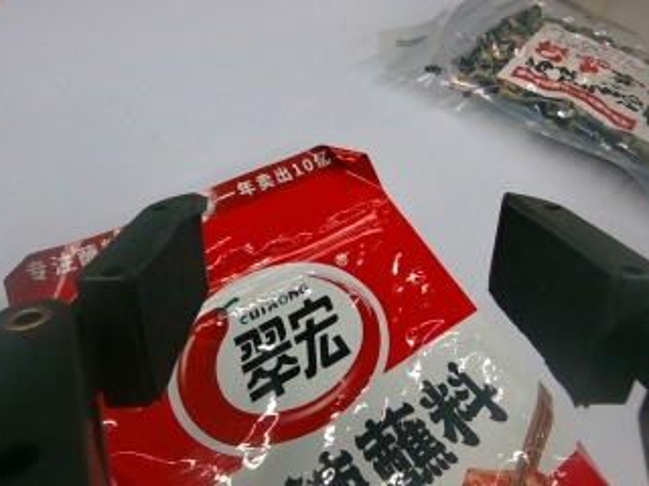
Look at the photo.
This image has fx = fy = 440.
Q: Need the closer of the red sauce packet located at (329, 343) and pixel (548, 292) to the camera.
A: pixel (548, 292)
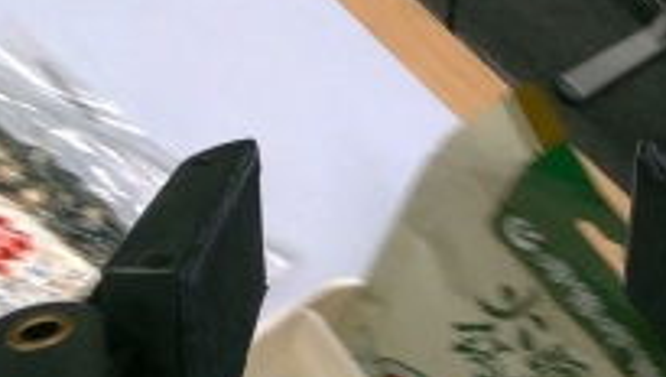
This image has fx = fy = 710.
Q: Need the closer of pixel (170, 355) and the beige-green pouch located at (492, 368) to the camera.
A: pixel (170, 355)
